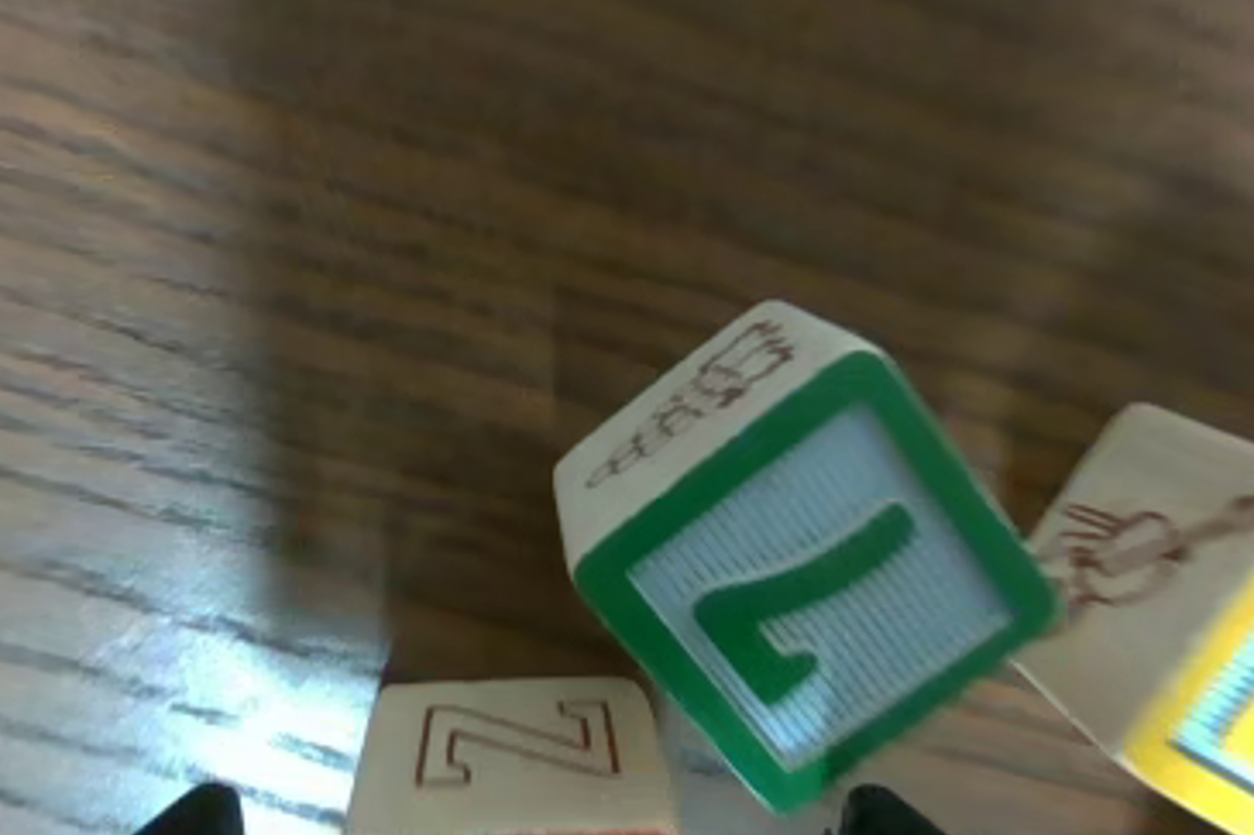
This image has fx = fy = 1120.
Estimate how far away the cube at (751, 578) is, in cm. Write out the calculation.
Physical size ≈ 2.9 cm
Edge pixels: (640, 662), (943, 435)
Size in the image = √((943 - 640)² + (662 - 435)²) = 379 px
Depth = focal length × physical size / size in the image = 1120 × 2.9 / 379 = 8.6 cm
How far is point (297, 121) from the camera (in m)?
0.108
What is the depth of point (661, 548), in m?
0.088
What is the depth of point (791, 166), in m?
0.110
